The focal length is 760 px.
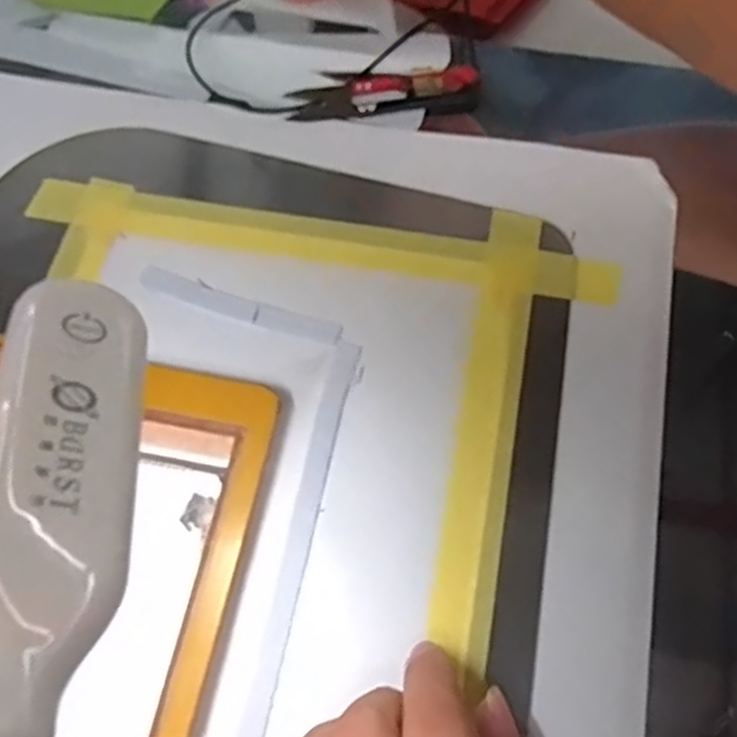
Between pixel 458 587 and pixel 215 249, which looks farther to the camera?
pixel 215 249

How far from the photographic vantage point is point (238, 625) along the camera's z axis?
30.8cm

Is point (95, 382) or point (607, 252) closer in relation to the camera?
point (95, 382)

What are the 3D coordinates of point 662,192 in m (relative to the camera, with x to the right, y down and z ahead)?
(0.148, -0.089, 0.377)

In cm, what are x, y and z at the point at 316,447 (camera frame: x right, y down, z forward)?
(-2.3, 3.5, 33.7)

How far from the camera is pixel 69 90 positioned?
0.426 meters

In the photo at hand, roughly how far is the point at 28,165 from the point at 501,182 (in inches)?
9.68

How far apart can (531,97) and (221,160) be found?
0.185m

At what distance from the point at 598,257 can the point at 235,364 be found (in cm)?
18.2

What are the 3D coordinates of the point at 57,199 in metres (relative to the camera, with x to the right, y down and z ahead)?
(-0.158, -0.087, 0.396)

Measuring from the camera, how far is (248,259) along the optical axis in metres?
0.376

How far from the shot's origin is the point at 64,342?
0.553 feet

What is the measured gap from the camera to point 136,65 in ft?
1.419

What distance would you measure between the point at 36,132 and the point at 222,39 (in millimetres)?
114

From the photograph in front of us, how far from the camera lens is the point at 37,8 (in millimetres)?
451

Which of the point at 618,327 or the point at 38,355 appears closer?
the point at 38,355

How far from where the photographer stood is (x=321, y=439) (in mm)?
339

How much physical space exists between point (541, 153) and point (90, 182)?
0.235m

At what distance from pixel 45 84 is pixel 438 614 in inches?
13.78

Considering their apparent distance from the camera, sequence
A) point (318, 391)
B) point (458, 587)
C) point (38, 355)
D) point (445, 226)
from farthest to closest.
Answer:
1. point (445, 226)
2. point (318, 391)
3. point (458, 587)
4. point (38, 355)

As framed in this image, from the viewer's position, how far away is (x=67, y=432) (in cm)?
15.2

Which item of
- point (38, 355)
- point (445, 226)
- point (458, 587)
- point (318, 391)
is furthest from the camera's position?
point (445, 226)

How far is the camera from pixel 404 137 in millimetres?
404
